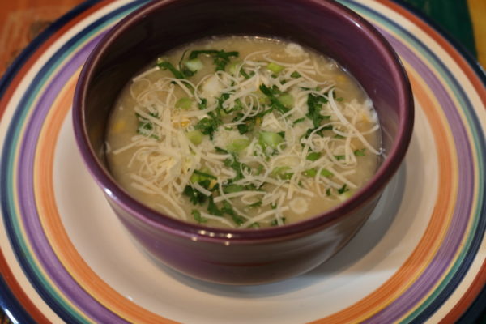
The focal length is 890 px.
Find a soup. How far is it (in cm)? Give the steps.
Position in the image: (242, 134)
Opposite edges: (106, 138), (378, 131)
Span in the image = √((378 − 106)² + (138 − 131)²) = 272 px
Physical span ≈ 11.6 cm
Depth = focal length × physical span ÷ span in the image = 890 × 11.6 ÷ 272 = 38.0 cm
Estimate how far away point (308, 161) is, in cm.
36.7
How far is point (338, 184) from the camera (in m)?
0.366
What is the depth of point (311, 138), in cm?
37.4
